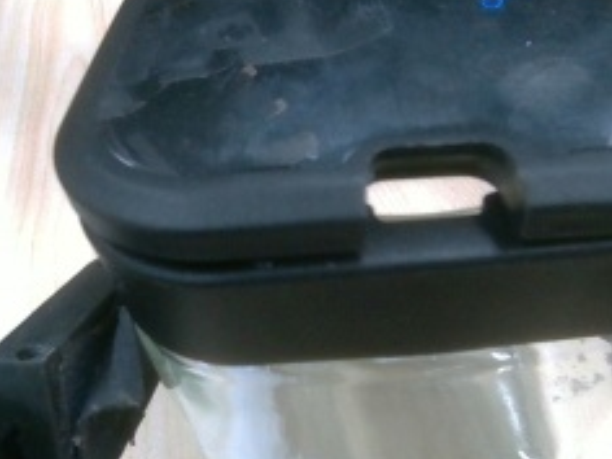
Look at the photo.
The distance between the lens and the spot at [532, 211] is 4.3 cm.
Relative to the camera, the spot at [45, 79] sits at a depth of 25.5 cm.
A string stretched from the spot at [532, 211] to the spot at [377, 416] would measure 3.4 cm.
Measured in 3D, the distance from the spot at [255, 431] to the spot at [73, 224] is 13.8 cm.
